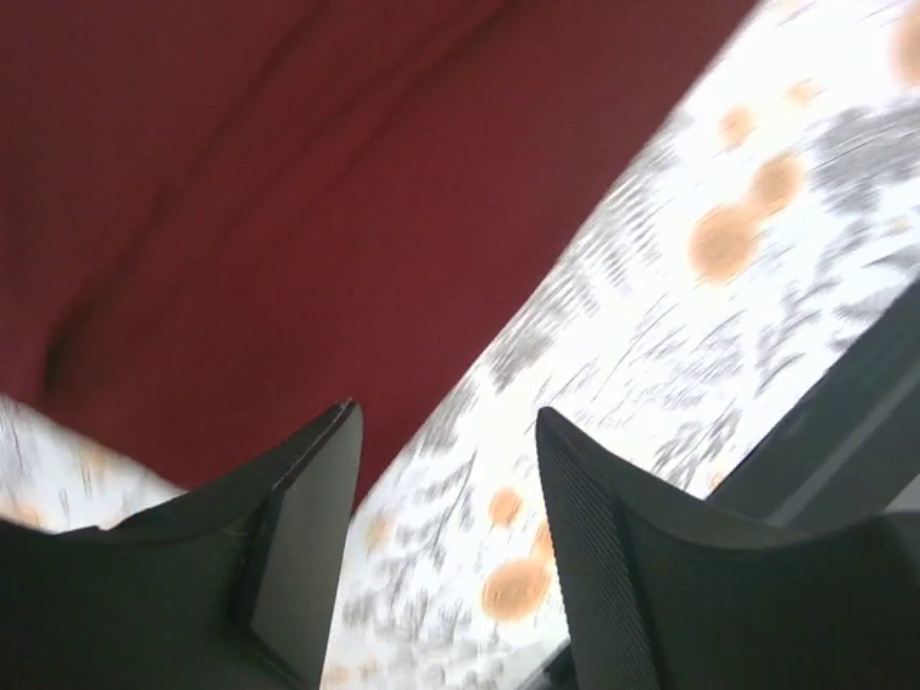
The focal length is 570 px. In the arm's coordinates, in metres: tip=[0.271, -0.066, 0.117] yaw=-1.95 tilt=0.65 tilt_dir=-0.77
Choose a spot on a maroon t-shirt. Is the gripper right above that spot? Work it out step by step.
Maroon t-shirt: at (288, 187)
Spot straight below the gripper: (377, 325)
Gap right in the image ~ -0.034 m
Gap up in the image ~ 0.059 m
Image right, in the arm's axes = (cos(yaw), sin(yaw)) = (cos(-1.95), sin(-1.95)) = (-0.370, -0.929)
Image up, in the arm's axes = (-sin(yaw), cos(yaw)) = (0.929, -0.370)
Move = gap right * image right + gap up * image up = -0.034 * (-0.370, -0.929) + 0.059 * (0.929, -0.370) = (0.067, 0.010) m
Goal = tip + move = (0.271, -0.066) + (0.067, 0.010) = (0.338, -0.056) m
Distance to move = sqrt(0.067**2 + 0.010**2) = 0.068 m
Lined up (within 0.02 m)? 0.068 >= 0.02, so no
